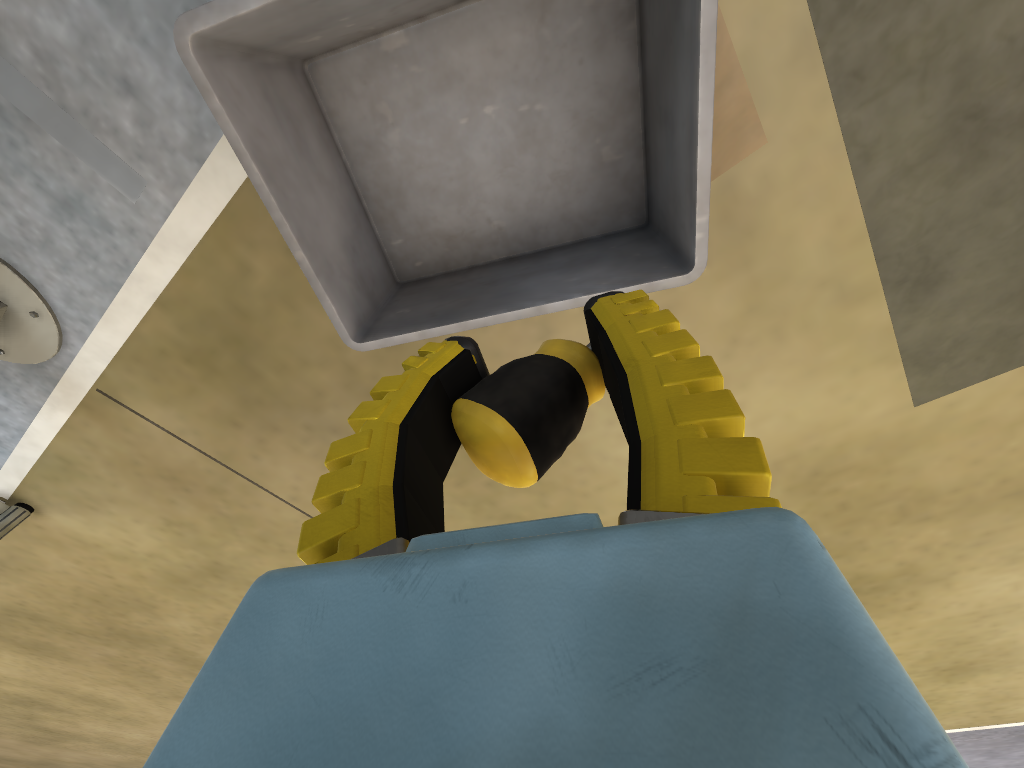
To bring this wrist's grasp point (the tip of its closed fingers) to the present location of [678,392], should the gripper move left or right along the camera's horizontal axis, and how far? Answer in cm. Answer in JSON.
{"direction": "right", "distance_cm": 2.7}

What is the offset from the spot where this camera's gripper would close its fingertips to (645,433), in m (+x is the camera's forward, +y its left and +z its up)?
(-0.064, -0.018, -0.020)

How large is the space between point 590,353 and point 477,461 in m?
0.05

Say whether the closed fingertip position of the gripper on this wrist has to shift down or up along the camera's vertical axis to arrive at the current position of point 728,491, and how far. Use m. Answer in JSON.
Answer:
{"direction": "down", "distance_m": 0.028}

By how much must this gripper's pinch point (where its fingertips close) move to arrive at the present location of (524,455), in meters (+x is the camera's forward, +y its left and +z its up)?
(-0.032, 0.005, -0.031)

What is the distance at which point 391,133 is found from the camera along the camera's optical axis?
0.47 metres

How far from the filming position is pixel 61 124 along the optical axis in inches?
19.22

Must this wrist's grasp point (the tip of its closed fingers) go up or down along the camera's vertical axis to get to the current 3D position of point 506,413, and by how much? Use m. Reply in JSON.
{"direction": "down", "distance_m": 0.019}

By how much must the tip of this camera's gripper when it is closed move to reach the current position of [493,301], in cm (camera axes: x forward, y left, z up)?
(30.7, 2.9, 8.5)

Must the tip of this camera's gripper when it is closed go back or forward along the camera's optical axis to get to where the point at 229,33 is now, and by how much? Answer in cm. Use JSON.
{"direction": "forward", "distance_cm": 17.0}

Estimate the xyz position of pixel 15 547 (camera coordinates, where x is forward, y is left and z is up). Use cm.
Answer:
(112.3, 144.6, -47.6)

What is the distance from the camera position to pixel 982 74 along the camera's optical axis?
1.375 ft

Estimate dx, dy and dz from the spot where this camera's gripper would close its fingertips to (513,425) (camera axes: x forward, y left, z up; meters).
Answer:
(-0.034, 0.008, -0.022)

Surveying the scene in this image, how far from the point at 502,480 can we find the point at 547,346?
0.05 meters

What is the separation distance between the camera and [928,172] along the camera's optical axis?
18.67 inches

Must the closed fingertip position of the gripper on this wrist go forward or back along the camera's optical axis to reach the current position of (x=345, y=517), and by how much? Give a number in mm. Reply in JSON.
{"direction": "back", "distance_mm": 60}

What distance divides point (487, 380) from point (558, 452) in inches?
1.25

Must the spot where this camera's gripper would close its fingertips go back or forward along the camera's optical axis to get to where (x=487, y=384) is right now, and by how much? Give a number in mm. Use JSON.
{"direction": "back", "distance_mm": 19}

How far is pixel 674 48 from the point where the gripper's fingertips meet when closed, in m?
0.36

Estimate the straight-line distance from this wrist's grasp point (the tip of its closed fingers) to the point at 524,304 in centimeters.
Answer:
28.9
